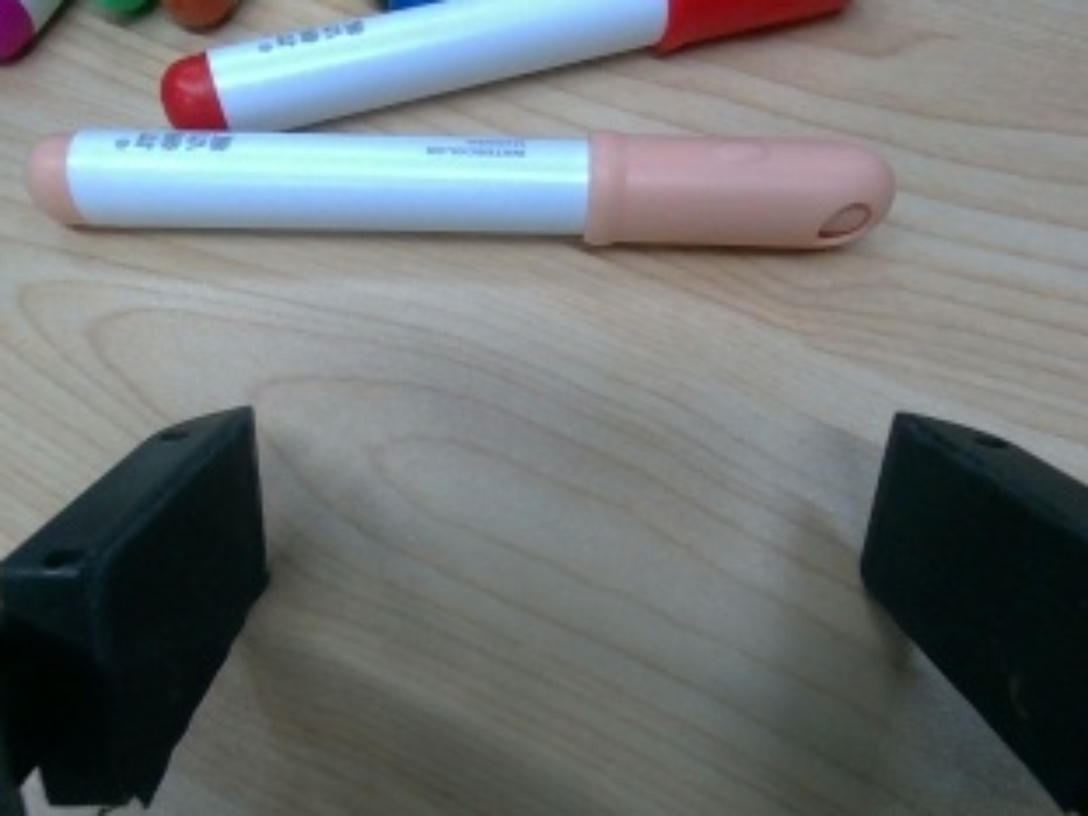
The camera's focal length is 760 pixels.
Question: Which way should the camera pan to push the red-capped marker at (292, 78) further from the centre of the view, right or left?
Answer: right

Question: If a sheet were pulled sideways across the picture so it covered the red-capped marker at (292, 78) before the peach-pink cap at (687, 190), which side would it come from, left or right?
Answer: left

